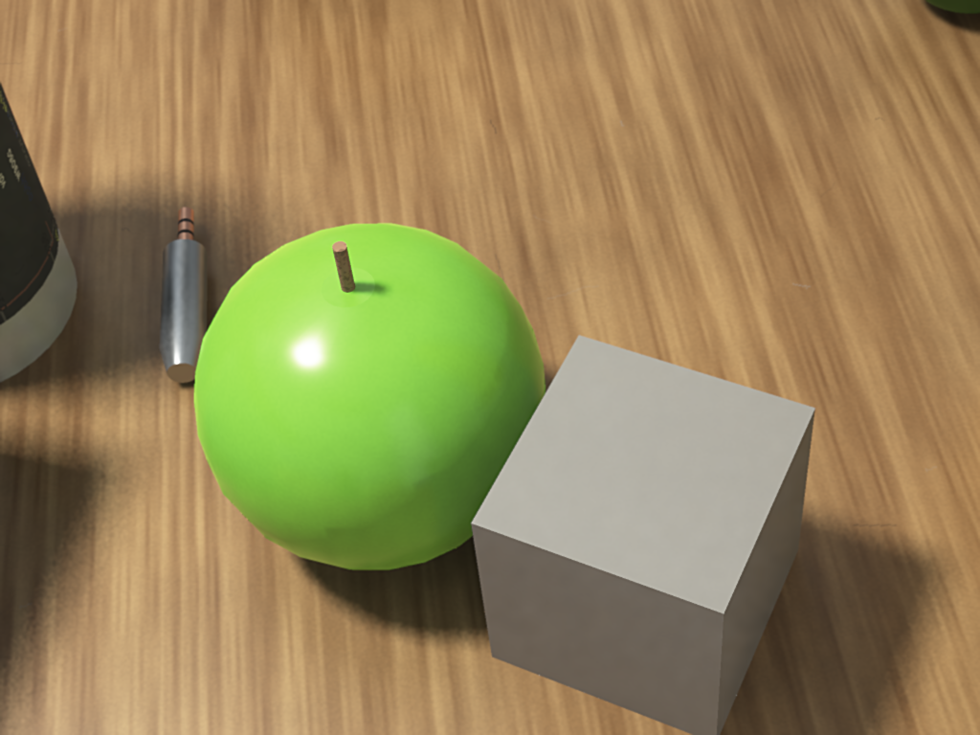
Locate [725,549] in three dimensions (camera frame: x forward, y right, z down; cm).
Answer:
(26.1, 3.8, 2.9)

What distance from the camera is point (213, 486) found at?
0.332 meters

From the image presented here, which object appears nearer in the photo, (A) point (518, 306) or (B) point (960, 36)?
(A) point (518, 306)

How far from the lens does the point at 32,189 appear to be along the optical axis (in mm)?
342

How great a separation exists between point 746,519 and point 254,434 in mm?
84

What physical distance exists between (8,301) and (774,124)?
0.587ft

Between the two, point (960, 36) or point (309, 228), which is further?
point (960, 36)

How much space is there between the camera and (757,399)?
280mm

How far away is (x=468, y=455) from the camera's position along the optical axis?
0.920 feet

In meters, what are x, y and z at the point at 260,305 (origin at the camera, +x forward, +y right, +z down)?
(0.285, -0.040, -0.011)

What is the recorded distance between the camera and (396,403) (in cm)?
27.4

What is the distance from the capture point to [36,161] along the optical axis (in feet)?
1.309

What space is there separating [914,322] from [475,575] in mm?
109

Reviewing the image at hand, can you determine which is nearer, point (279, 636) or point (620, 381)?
point (620, 381)

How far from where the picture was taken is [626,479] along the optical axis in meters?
0.272

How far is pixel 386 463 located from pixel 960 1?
0.663ft

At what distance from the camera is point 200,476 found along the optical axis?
0.334 meters

